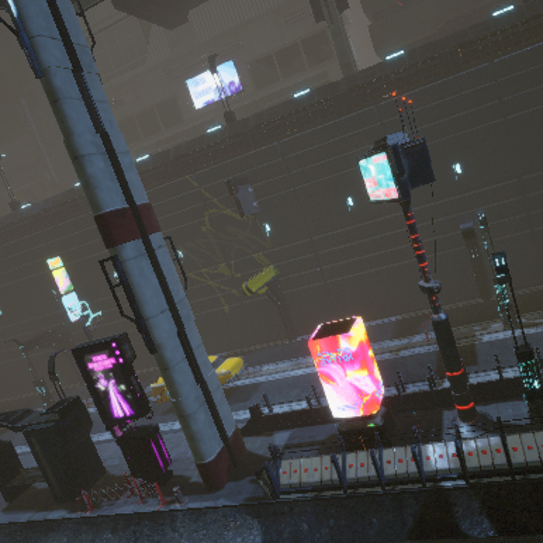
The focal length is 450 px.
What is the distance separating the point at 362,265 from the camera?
26.3 m

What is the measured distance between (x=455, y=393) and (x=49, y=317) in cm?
3211

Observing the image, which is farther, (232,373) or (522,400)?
(232,373)

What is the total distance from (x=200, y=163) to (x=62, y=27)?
1491cm

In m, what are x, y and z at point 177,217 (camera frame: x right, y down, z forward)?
(-5.90, -3.58, 30.09)

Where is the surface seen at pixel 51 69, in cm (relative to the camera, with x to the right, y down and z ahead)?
(-645, -604, 1403)

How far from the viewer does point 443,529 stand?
11879 mm

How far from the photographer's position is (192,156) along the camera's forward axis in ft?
95.6

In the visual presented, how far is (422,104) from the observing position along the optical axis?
74.6 ft

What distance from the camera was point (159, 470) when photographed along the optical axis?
58.3 feet

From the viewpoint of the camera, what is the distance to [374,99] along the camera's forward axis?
24.1 meters

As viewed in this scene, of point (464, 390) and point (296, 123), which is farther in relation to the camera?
point (296, 123)

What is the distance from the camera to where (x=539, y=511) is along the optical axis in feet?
36.0

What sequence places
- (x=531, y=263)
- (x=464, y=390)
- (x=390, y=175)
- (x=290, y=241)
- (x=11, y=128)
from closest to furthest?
(x=390, y=175)
(x=464, y=390)
(x=531, y=263)
(x=290, y=241)
(x=11, y=128)

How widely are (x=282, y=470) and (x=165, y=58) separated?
40.6 m

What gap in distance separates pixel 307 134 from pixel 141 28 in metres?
28.4

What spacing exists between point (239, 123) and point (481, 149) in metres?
14.2

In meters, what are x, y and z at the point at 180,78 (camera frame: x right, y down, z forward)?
(-8.36, -18.47, 43.49)

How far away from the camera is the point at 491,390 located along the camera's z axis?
49.1 feet

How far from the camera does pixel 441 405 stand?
15795 mm

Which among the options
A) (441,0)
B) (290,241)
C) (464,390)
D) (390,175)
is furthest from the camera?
(441,0)

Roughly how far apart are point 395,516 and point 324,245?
54.5ft

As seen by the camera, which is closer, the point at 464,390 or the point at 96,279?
the point at 464,390
